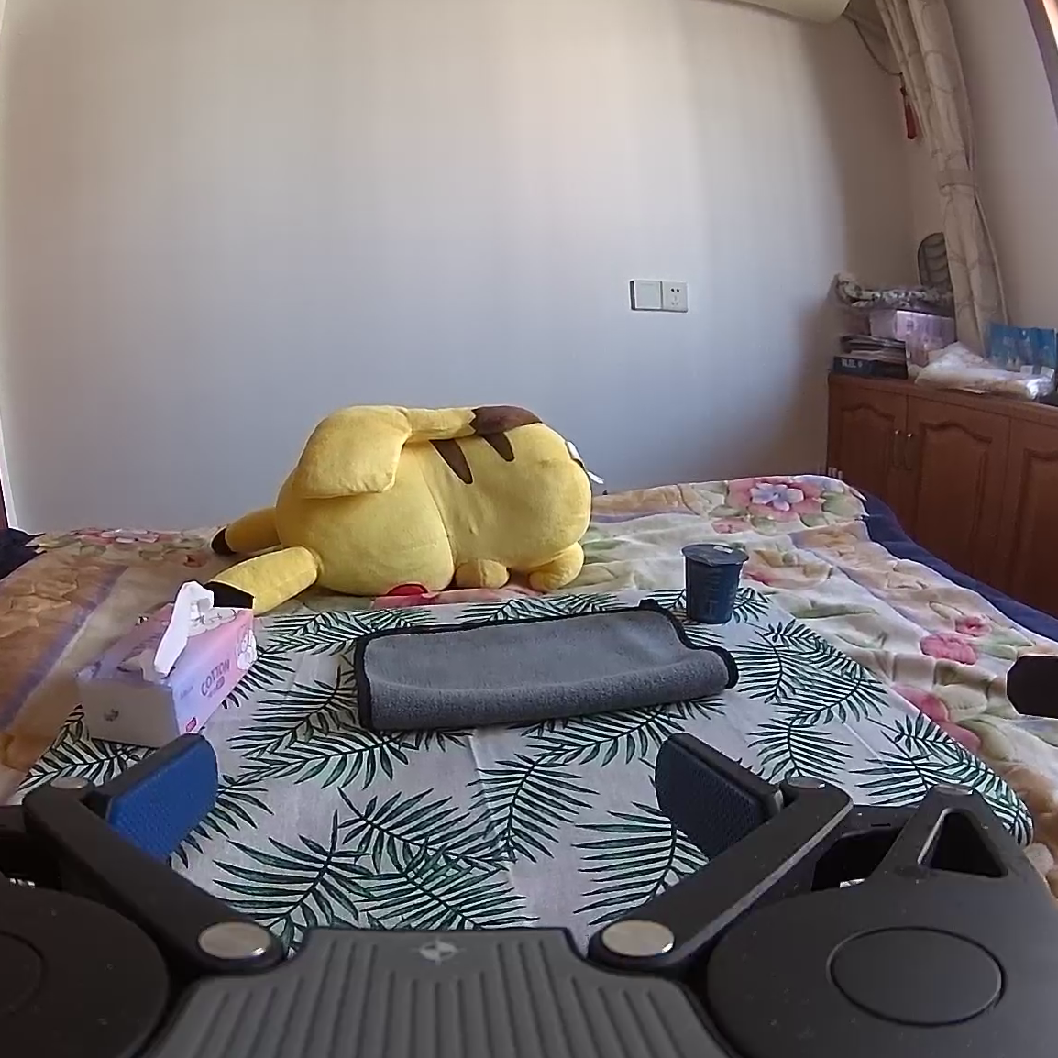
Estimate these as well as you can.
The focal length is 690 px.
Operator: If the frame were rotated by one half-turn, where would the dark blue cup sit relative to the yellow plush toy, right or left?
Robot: left
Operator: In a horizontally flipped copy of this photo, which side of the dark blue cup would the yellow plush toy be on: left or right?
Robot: right
